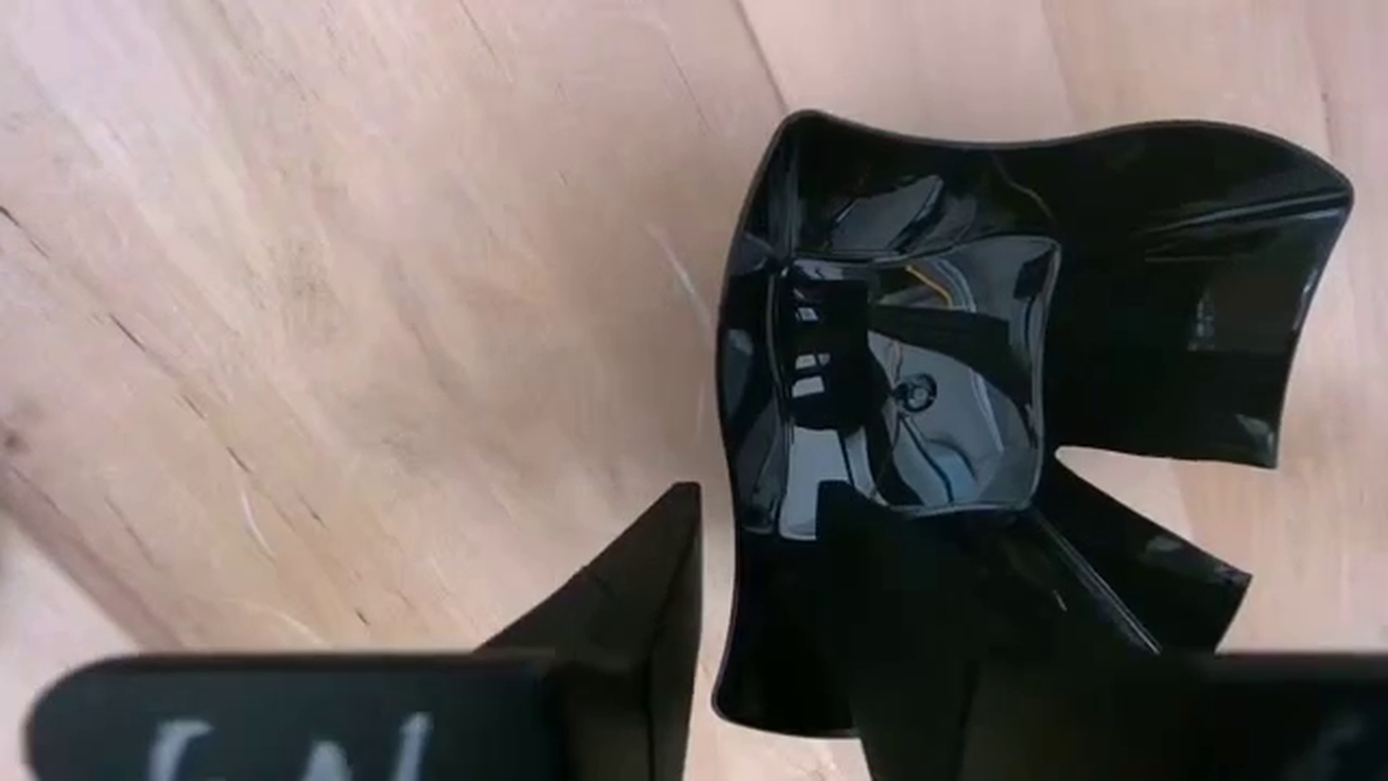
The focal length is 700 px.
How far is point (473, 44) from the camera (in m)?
0.096
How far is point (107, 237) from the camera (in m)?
0.094
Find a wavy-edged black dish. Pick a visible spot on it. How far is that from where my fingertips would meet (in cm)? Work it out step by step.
Where the fingertips would meet: pixel (764, 520), depth: about 11.0 cm
Wavy-edged black dish: pixel (1005, 302), depth: about 9.8 cm
Forward = object depth - fingertip depth = 9.8 - 11.0 = -1.2 cm
Right of the fingertips: about 3.3 cm
Down from the fingertips: about -3.2 cm
Total distance = sqrt(forward^2 + right^2 + down^2) = sqrt((-1.2)^2 + 3.3^2 + (-3.2)^2) = 4.8 cm
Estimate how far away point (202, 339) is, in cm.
10.0
